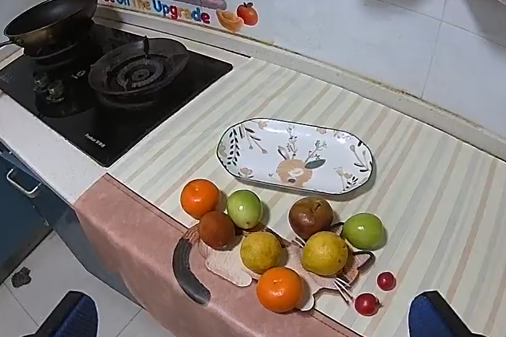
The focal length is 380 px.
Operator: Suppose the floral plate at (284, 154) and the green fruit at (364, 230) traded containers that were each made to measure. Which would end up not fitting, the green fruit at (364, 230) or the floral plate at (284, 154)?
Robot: The floral plate
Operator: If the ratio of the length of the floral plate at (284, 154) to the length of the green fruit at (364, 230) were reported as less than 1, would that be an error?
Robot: Yes
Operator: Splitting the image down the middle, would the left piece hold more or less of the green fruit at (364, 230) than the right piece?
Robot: Less
